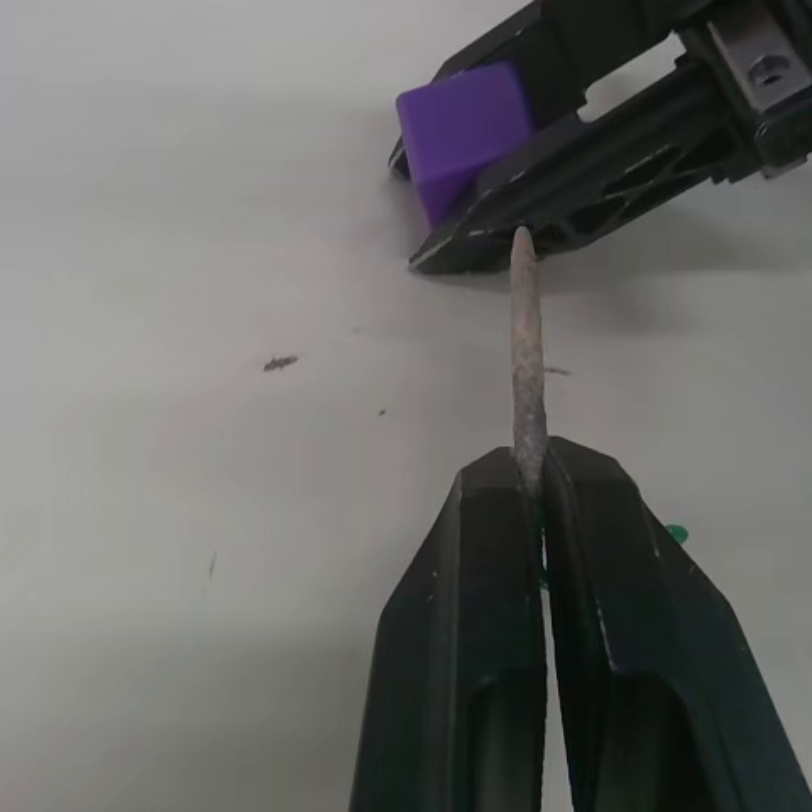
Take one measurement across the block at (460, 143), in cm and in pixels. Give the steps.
Real size ~ 3.1 cm
Opposite edges: (408, 163), (530, 117)
Size in the image = sqrt((530 - 408)**2 + (163 - 117)**2) = 130 px
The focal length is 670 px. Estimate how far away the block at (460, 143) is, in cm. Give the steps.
Depth = focal length * real size / size in the image = 670 * 3.1 / 130 = 16.0 cm
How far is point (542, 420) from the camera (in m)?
0.098
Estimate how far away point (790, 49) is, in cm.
12.9
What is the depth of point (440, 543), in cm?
7.5
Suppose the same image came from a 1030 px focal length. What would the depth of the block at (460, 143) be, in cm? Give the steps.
Depth = focal length * real size / size in the image = 1030 * 3.1 / 130 = 24.6 cm
